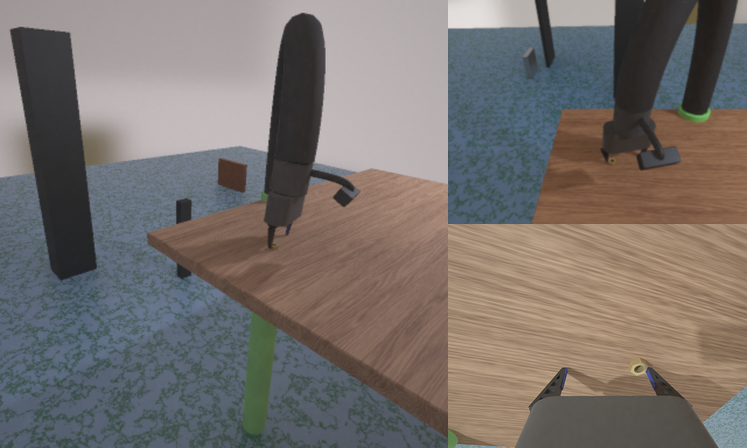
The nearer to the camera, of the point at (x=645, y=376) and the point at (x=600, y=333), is the point at (x=600, y=333).
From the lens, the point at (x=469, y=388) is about 6 inches away.
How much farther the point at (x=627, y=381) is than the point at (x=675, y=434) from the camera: 4 inches.
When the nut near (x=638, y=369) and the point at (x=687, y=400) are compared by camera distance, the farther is the point at (x=687, y=400).
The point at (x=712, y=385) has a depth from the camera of 7 inches.
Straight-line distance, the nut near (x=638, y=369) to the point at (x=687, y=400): 4 inches.
